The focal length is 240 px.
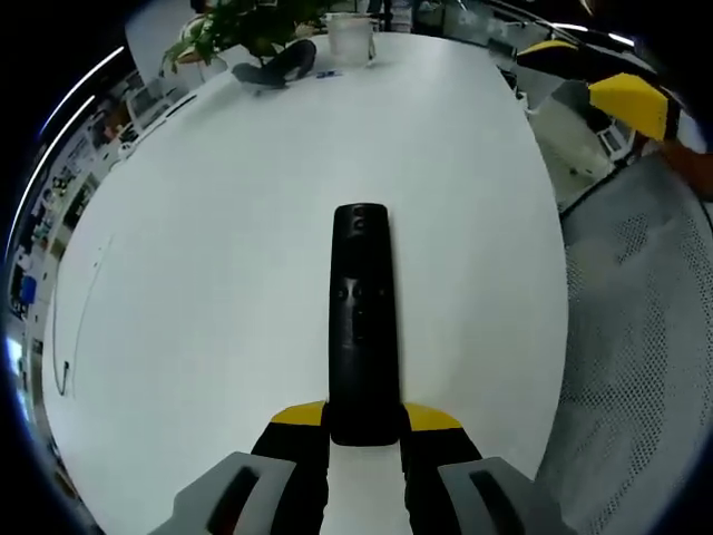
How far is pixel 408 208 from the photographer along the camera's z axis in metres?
0.177

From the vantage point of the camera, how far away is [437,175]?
192 millimetres

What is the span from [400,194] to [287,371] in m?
0.158

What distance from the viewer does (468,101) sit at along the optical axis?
0.264m

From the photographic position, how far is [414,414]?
0.091 meters

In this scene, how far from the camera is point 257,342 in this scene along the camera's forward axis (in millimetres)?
141

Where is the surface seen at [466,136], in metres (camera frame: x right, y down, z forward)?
(0.114, -0.176, 0.220)

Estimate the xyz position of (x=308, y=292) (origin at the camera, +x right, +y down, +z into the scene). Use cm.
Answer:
(-4.1, 0.4, 15.4)

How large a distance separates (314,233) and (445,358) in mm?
126

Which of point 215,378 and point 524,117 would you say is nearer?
point 215,378

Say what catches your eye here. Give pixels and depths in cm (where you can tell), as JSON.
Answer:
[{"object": "white table", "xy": [223, 279], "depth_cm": 15.9}, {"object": "long black remote", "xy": [362, 318], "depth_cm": 12.3}, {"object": "thin cable", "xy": [56, 334]}]

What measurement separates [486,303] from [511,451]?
0.109 metres

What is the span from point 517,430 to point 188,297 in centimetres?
26.9

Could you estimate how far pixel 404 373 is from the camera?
0.133m

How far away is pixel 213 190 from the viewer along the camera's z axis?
0.199 metres

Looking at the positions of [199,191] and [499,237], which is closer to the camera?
[499,237]

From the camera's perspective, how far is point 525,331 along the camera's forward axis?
13.9 centimetres

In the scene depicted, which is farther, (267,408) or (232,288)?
(232,288)
